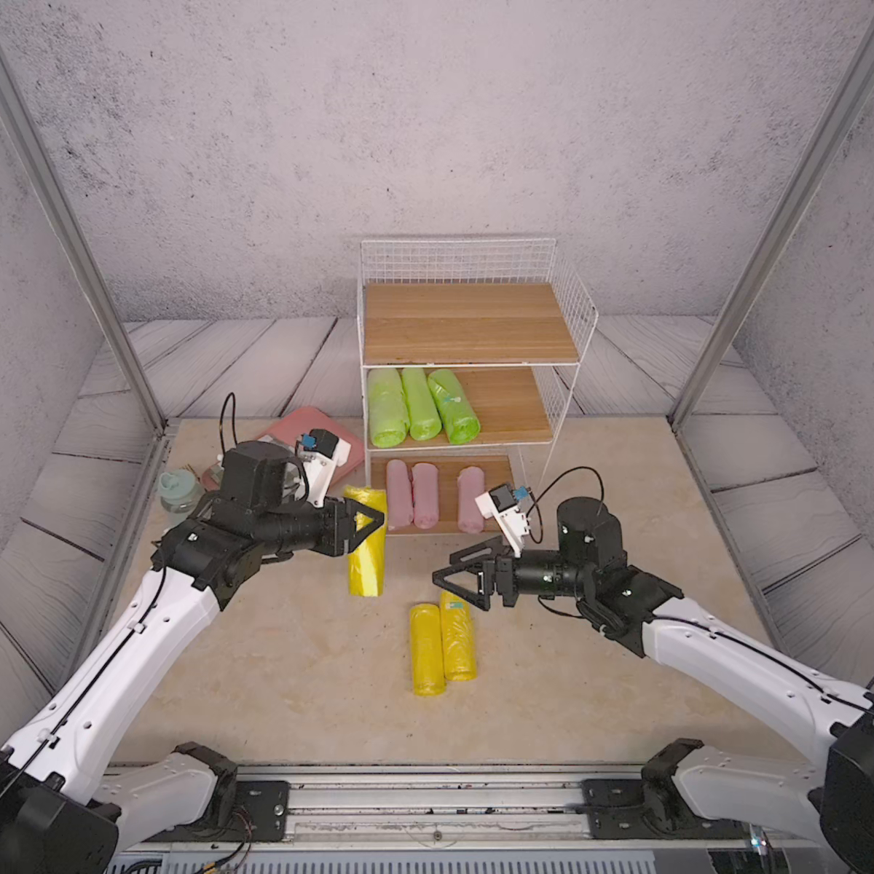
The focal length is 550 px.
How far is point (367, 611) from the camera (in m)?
0.94
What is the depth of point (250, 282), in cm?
102.7
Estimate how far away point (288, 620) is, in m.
0.93
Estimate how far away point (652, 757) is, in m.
0.69
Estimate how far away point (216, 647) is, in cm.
90.6
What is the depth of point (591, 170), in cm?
87.8
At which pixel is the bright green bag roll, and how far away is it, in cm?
(462, 426), 83.8 cm
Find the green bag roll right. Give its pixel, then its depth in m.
(424, 423), 0.839 m
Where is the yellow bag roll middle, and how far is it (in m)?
(427, 647), 0.856 m
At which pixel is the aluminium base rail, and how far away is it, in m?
(503, 812), 0.758 m
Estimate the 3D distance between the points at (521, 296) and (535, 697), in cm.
62.2
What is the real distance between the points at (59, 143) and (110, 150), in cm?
7.4
